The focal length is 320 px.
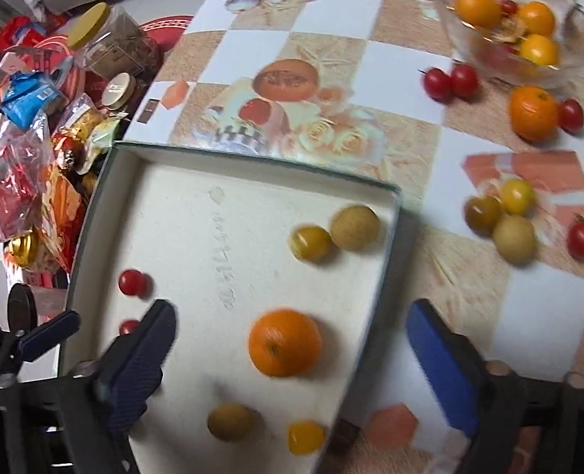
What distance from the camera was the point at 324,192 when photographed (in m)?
0.186

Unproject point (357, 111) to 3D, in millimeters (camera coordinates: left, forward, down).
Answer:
(-43, 194, -82)

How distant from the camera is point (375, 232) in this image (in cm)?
16.2

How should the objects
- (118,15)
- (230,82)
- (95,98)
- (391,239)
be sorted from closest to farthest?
(391,239) → (230,82) → (118,15) → (95,98)

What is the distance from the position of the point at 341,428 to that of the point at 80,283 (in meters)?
0.215

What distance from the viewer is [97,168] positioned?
42.0 cm

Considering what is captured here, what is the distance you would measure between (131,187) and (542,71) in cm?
31.0

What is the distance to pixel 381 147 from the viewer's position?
18.6cm

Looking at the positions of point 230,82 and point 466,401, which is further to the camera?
point 230,82

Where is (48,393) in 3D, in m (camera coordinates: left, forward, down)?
(0.074, 0.067, 0.050)

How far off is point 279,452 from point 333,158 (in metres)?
0.192

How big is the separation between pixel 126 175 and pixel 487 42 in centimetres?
27.5

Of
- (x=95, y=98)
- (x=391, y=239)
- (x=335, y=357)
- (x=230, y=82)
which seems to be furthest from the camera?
(x=95, y=98)

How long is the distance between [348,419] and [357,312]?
67 mm

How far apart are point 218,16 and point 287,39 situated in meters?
0.098

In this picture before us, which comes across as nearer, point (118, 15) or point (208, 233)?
point (208, 233)

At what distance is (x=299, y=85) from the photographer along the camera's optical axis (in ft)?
0.690

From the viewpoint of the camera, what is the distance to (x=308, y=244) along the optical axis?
0.172 meters

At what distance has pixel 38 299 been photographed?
1.090 ft

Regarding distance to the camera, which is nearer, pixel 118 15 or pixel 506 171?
pixel 506 171

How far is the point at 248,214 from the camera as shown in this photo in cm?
20.1

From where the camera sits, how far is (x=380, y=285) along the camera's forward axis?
14.5 centimetres

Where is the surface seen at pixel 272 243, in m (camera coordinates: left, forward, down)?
(0.012, 0.193, 0.004)
